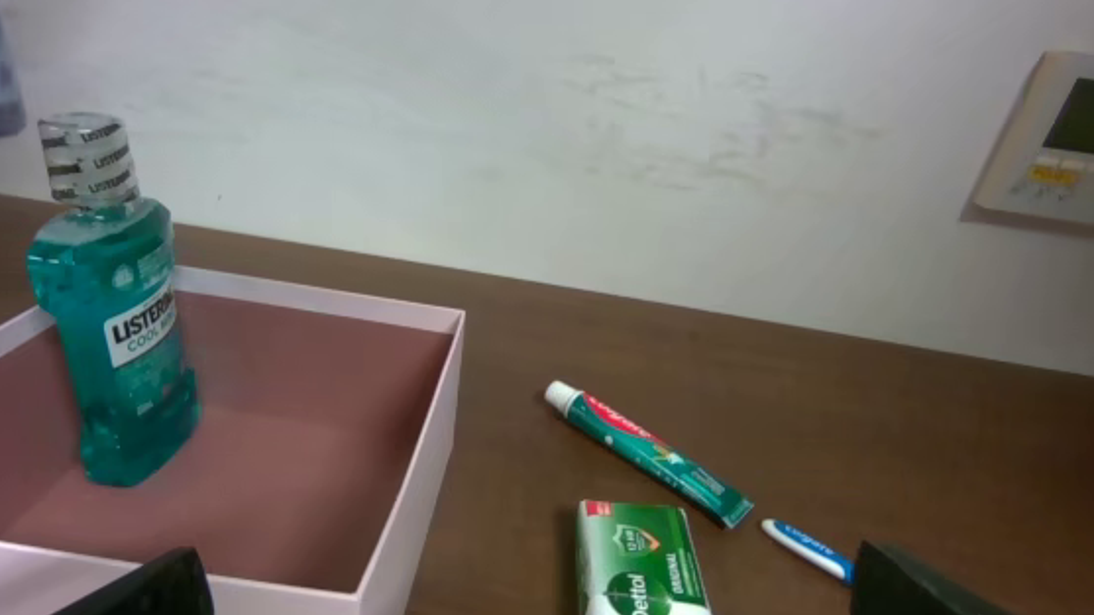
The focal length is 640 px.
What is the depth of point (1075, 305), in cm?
58.1
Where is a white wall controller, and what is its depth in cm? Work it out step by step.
Location: (1067, 166)
Edge pixels: (1057, 219), (1080, 54)
Span in the image = √((1080 − 1057)² + (219 − 54)²) = 167 px
Real span ≈ 13.0 cm
Distance from the camera = focal length × real span / span in the image = 640 × 13.0 / 167 = 49.8 cm
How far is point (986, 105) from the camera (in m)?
0.510
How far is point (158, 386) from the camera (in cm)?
31.3
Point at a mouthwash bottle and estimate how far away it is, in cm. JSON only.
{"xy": [99, 256], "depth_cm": 26.6}
